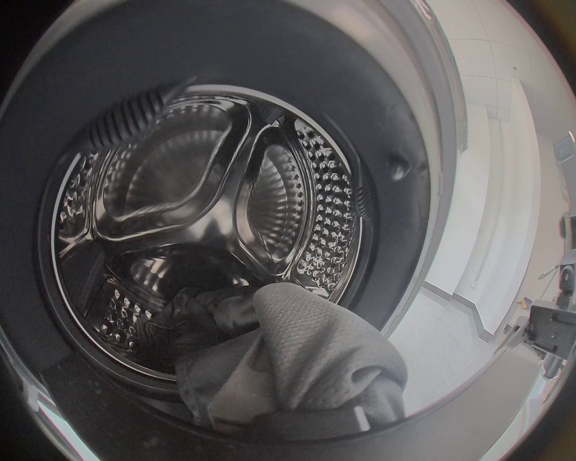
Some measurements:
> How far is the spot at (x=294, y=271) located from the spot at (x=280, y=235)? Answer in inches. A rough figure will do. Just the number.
4
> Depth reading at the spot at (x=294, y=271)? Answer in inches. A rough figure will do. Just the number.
16
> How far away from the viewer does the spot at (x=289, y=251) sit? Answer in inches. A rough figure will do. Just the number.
16
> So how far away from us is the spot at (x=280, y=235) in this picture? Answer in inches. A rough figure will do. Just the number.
16
